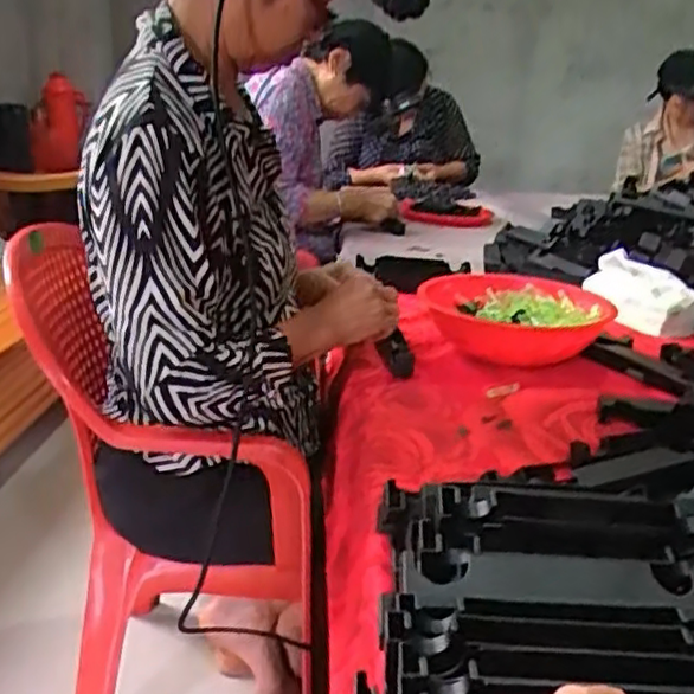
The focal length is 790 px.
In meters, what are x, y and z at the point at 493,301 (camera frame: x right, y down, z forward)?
(0.225, -0.070, 1.228)

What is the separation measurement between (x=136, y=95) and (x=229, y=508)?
0.491 m

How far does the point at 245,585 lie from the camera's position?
3.106ft

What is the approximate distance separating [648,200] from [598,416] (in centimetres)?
87.1

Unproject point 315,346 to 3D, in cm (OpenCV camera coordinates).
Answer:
(-3.8, -0.1, 94.9)

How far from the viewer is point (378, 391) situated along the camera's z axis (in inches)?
39.69

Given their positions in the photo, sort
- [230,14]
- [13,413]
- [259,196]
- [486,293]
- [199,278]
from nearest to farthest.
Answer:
[199,278] → [259,196] → [230,14] → [486,293] → [13,413]

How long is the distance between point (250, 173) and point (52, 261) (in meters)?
0.283

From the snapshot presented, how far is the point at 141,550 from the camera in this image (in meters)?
0.942

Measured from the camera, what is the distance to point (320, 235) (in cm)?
230.7

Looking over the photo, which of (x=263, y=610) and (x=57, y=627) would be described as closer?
(x=263, y=610)

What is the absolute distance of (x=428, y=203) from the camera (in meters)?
2.934

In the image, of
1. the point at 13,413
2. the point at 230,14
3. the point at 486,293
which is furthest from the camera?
the point at 13,413

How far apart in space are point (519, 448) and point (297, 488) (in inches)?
9.82

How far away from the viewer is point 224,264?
914 millimetres

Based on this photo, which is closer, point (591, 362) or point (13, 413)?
point (591, 362)

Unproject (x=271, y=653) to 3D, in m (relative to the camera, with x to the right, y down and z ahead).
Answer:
(-0.110, 0.449, 1.161)

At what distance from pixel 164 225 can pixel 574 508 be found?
49.0 centimetres

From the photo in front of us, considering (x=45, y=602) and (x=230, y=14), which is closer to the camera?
(x=230, y=14)

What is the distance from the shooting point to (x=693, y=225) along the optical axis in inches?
61.03

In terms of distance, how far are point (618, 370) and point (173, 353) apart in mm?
631

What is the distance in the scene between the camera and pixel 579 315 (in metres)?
1.170

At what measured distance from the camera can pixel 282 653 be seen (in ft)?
3.794
